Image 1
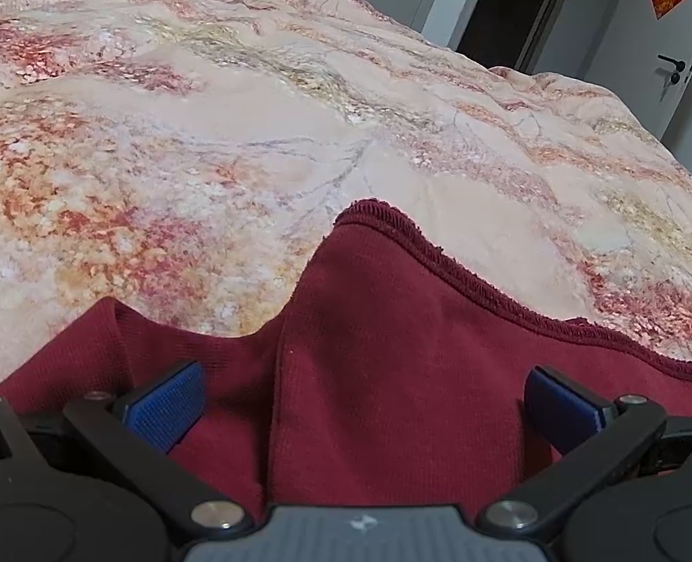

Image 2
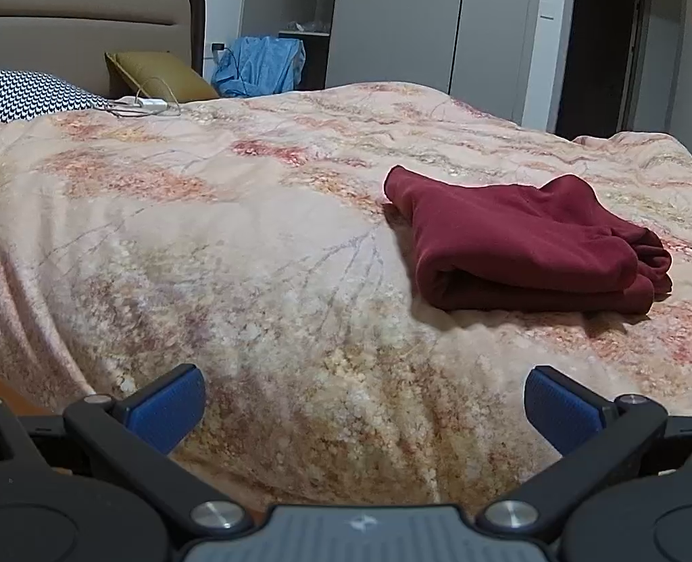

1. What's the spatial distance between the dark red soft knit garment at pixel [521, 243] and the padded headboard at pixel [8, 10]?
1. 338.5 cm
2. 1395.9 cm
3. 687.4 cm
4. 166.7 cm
4.
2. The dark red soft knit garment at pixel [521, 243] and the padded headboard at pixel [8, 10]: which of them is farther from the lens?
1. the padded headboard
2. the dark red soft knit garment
1.
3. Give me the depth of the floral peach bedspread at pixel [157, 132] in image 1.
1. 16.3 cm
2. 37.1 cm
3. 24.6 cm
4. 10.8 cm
3.
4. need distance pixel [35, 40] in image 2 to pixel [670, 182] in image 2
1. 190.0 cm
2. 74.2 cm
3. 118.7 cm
1.
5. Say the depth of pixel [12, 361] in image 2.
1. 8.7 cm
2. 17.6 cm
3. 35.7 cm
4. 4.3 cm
3.
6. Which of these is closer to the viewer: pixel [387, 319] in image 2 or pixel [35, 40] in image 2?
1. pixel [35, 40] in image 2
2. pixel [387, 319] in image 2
2.
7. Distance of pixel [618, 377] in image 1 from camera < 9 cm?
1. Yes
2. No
2.
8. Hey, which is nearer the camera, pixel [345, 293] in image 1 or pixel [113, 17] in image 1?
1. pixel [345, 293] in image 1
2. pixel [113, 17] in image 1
1.
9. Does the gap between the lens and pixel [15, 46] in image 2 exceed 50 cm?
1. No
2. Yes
2.
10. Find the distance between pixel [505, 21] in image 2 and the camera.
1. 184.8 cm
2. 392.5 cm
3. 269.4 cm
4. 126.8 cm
3.
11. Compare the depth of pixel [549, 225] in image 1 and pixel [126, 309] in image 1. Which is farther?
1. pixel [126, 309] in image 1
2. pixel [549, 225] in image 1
2.
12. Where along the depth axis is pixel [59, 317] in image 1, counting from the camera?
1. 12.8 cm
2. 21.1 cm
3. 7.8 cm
1.
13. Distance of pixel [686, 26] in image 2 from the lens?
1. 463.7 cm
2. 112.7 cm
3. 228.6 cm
3.
